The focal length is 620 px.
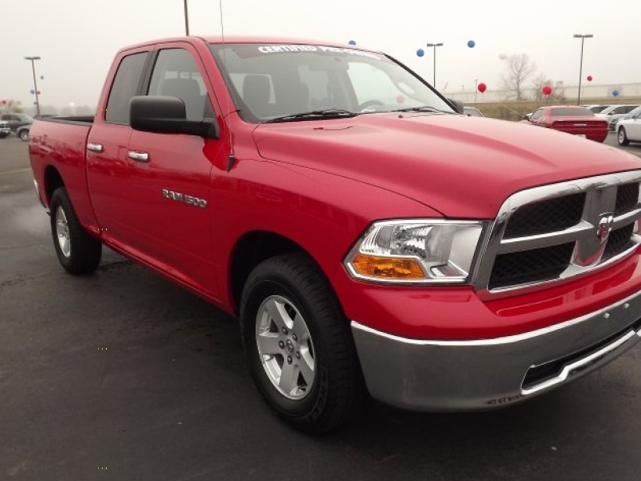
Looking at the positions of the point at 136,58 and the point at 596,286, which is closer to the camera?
the point at 596,286

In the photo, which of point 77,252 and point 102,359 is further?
point 77,252

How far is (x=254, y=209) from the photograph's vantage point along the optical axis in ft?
9.45

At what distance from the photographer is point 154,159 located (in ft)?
12.2

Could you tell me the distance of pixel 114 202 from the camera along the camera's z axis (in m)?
4.41

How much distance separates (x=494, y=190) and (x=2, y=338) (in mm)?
3479

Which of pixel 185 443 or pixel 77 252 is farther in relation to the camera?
pixel 77 252

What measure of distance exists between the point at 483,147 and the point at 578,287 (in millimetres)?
716

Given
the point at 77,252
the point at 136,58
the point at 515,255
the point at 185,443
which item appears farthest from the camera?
the point at 77,252

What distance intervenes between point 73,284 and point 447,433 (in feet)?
12.7

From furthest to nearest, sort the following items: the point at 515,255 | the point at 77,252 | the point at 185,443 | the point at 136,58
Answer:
the point at 77,252
the point at 136,58
the point at 185,443
the point at 515,255

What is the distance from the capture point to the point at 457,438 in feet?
9.39

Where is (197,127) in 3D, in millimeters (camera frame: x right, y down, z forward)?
(-634, -584, 3261)

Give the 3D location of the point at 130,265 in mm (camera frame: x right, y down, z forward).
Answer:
(-1845, 246, 6168)

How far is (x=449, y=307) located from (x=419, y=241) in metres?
0.27

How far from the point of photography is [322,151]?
2.73 meters

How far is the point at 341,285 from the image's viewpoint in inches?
95.9

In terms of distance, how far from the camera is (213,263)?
3.32 m

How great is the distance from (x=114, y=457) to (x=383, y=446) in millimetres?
1190

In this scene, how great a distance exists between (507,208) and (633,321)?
986 millimetres

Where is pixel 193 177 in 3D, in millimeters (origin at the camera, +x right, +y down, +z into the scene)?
(-672, -334, 3345)

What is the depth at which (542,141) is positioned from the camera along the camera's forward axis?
9.32 ft

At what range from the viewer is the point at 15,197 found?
11.8 m
